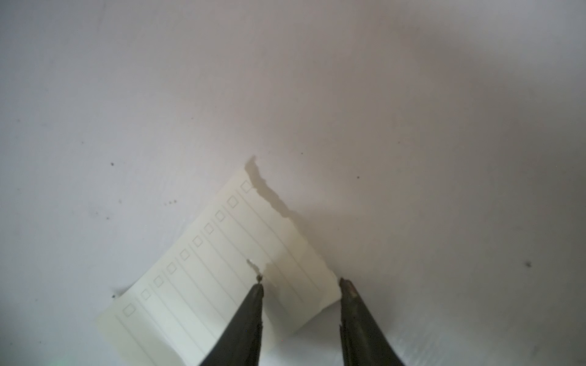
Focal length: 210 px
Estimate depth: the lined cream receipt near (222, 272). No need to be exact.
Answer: about 103 mm
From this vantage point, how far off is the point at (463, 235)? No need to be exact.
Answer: about 89 mm
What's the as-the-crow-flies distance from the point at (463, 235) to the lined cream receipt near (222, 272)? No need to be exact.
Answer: about 113 mm
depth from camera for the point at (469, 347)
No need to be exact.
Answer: about 90 mm
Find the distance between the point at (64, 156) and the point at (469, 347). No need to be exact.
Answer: about 216 mm
